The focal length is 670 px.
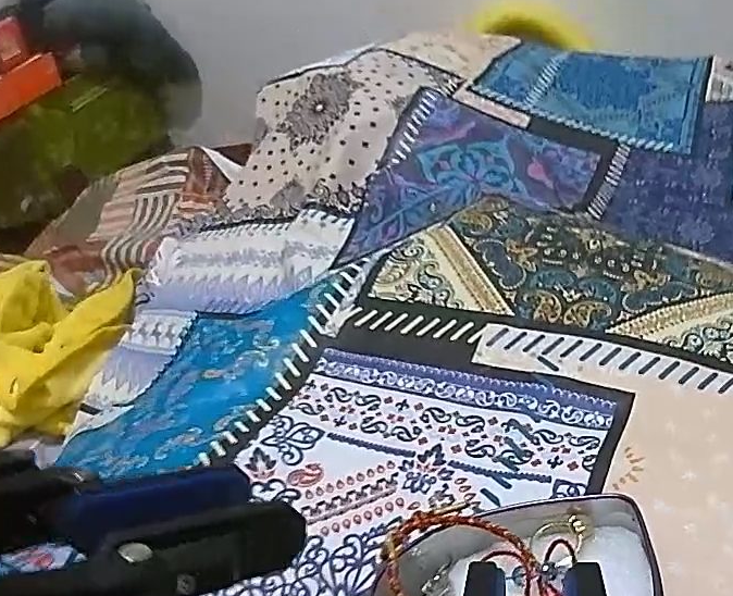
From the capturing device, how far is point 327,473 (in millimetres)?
316

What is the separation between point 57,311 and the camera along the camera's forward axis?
805 mm

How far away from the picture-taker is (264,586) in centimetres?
26.7

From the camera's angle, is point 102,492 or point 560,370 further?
point 560,370

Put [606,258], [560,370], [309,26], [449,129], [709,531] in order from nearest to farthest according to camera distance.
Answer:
[709,531] < [560,370] < [606,258] < [449,129] < [309,26]

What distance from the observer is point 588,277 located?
36.9cm

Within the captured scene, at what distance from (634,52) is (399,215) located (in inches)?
41.59

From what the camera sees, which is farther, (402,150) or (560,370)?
(402,150)

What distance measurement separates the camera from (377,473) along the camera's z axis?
1.015 feet

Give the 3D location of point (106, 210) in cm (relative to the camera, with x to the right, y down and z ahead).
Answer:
(-50.0, -17.9, 121.4)

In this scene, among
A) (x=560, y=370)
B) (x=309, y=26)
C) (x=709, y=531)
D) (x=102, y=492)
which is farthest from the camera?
(x=309, y=26)

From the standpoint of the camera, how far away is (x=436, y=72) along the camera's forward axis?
738mm

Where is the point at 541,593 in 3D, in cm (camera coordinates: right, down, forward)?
(5.7, 10.0, 20.8)

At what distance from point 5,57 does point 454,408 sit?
1.571 meters

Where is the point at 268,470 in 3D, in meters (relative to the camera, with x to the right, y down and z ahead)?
(-0.049, 0.081, 0.318)

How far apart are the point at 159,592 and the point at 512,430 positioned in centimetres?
21.4

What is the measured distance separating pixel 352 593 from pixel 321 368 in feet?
0.478

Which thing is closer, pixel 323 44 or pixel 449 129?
pixel 449 129

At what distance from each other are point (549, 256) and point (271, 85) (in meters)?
0.519

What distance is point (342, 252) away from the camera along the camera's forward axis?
581 millimetres

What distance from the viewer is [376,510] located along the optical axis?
290 millimetres

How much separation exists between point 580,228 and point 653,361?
12.4 centimetres

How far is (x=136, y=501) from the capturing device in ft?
0.532
